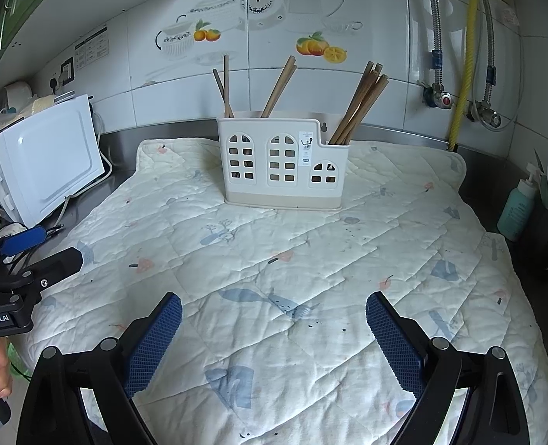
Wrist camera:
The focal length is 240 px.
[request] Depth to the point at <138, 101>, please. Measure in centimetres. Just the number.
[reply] 49.5
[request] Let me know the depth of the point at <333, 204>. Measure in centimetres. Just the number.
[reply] 37.1
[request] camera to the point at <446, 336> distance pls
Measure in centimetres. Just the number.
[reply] 17.5
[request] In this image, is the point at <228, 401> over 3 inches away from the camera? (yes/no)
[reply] Yes
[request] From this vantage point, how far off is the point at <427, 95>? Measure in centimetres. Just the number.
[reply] 36.2
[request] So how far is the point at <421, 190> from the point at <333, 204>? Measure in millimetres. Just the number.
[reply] 226
